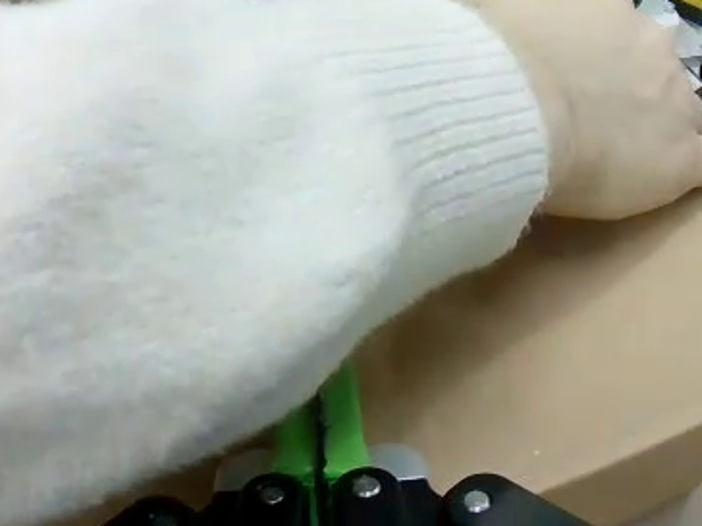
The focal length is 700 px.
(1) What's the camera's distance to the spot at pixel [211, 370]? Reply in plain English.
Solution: The depth of the spot at pixel [211, 370] is 9.2 centimeters.
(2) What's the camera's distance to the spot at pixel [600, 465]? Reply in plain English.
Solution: The distance between the lens and the spot at pixel [600, 465] is 15.9 centimeters.
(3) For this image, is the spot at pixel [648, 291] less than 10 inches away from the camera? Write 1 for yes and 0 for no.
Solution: 1
